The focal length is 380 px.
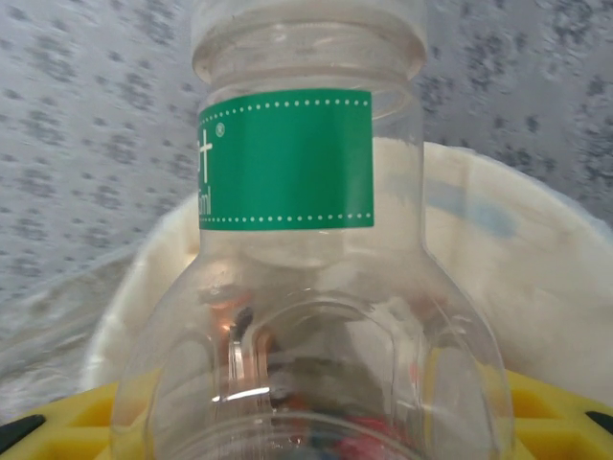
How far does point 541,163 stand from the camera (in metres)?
0.27

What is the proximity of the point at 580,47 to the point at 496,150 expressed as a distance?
109 millimetres

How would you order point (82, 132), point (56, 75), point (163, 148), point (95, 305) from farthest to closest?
point (95, 305) > point (163, 148) > point (82, 132) > point (56, 75)

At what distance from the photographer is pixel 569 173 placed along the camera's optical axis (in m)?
0.25

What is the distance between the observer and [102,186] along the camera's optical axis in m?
0.53

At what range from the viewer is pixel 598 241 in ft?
0.58

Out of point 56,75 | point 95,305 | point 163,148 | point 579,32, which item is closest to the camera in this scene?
point 579,32

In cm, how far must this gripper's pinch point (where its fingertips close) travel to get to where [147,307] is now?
15.3

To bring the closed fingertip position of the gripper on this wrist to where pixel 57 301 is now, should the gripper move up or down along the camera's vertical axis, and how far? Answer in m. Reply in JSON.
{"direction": "down", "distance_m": 0.075}

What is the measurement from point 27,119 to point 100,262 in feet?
0.84

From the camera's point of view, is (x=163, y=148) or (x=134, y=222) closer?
(x=163, y=148)

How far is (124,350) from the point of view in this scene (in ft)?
0.64

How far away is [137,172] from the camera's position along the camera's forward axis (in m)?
0.54

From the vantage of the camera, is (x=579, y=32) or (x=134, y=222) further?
(x=134, y=222)

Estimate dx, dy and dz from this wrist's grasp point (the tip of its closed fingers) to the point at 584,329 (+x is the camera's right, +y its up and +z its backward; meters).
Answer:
(0.143, -0.016, -0.099)

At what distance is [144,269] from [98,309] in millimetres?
419

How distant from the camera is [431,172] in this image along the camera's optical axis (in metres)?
0.24

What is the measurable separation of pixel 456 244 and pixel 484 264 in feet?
0.08

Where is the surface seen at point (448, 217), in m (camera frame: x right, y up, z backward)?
(0.097, 0.009, -0.257)

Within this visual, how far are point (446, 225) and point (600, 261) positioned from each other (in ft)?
0.33

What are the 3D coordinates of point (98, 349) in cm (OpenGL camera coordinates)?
(-10.5, -6.0, -18.7)

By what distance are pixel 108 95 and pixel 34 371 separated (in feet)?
1.28

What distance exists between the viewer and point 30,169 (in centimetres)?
47.1

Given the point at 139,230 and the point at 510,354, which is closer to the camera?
the point at 510,354

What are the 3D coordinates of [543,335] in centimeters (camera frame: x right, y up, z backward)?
(14.6, -6.5, -23.0)

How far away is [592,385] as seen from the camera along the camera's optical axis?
7.69 inches

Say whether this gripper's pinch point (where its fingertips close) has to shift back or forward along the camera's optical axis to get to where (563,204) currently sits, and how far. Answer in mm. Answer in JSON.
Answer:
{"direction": "forward", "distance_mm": 97}
